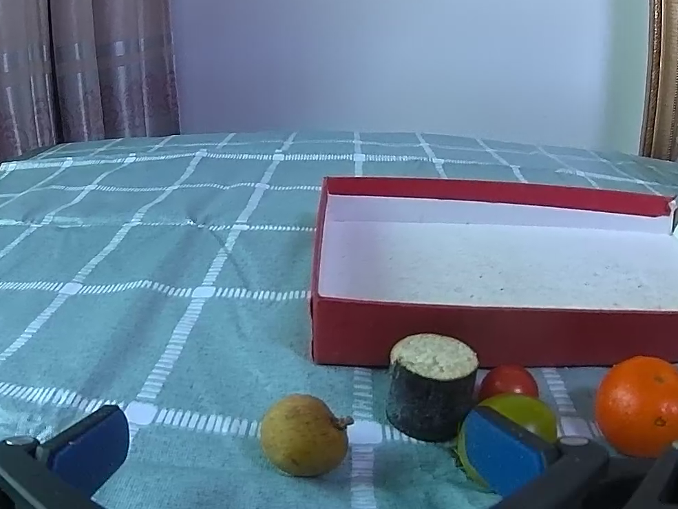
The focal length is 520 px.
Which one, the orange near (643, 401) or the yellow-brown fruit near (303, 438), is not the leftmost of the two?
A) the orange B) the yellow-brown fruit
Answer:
A)
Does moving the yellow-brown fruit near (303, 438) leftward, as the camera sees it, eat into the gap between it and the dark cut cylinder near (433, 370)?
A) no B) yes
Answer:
A)
